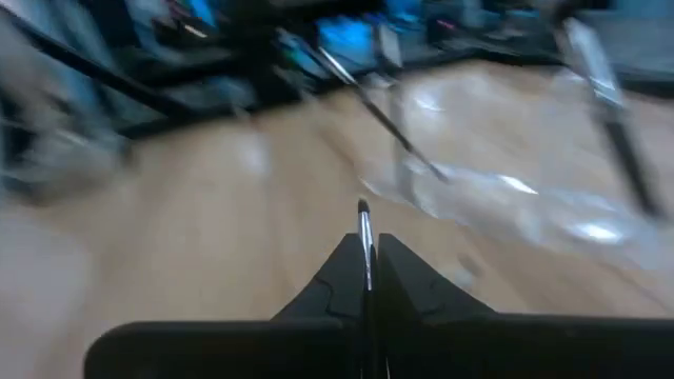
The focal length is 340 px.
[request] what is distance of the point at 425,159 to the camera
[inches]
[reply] 12.4 in
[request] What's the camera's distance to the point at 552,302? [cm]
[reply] 16.3 cm
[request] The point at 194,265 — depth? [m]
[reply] 0.238 m
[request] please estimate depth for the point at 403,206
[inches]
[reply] 10.0 in
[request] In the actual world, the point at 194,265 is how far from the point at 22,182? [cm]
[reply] 28.5 cm
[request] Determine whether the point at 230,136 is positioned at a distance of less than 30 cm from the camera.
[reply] no
